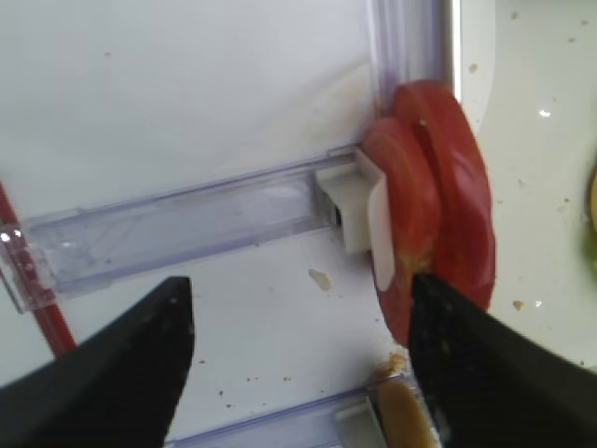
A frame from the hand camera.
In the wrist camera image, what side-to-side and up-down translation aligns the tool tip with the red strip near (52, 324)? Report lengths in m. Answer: left 0.112 m and down 0.058 m
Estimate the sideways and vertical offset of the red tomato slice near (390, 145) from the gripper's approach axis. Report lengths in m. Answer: right 0.030 m and up 0.032 m
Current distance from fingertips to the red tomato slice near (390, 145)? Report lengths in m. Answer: 0.064 m
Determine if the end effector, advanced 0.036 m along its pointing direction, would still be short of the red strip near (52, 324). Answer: yes
